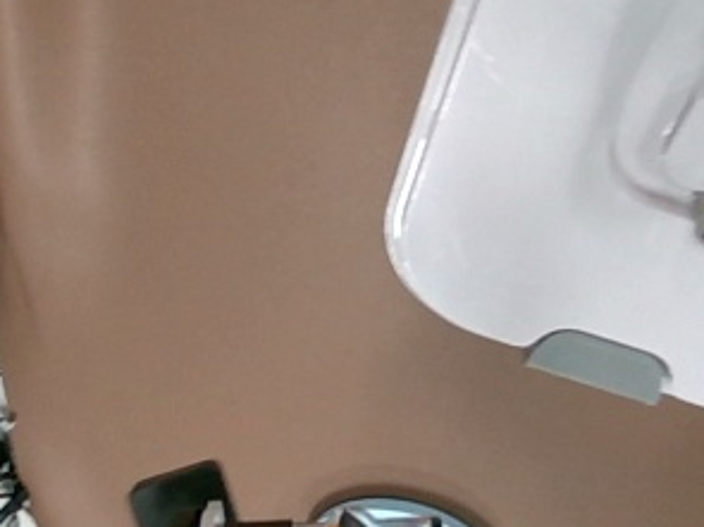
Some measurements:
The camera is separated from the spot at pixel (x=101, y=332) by 73.5cm.
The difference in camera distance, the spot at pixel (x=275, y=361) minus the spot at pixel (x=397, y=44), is 18.8cm.
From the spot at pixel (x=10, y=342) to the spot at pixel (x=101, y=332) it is 9.7cm.
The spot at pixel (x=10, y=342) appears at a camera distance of 77.2cm.
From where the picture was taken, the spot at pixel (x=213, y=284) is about 67.6cm away.
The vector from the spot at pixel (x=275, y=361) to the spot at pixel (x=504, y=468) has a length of 20.4cm.
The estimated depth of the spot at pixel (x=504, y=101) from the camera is 36.6cm.
